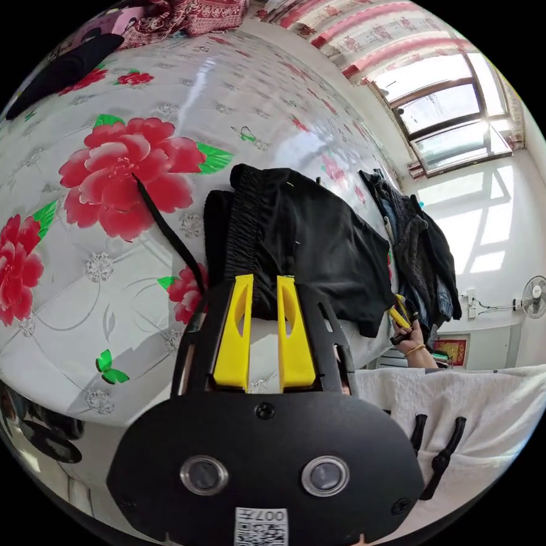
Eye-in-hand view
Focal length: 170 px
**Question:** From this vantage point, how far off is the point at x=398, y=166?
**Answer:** Roughly 71.3 in from the viewpoint.

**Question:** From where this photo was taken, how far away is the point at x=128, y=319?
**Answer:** The point at x=128, y=319 sits about 4.9 in away.

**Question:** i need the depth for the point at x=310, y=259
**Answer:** Somewhere near 10.6 in.

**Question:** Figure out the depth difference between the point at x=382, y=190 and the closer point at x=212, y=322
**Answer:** It's 24.6 in farther away.

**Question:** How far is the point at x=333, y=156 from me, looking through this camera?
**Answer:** That's 19.3 in.

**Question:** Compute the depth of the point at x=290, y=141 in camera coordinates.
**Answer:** The camera is 13.7 in from the point at x=290, y=141.

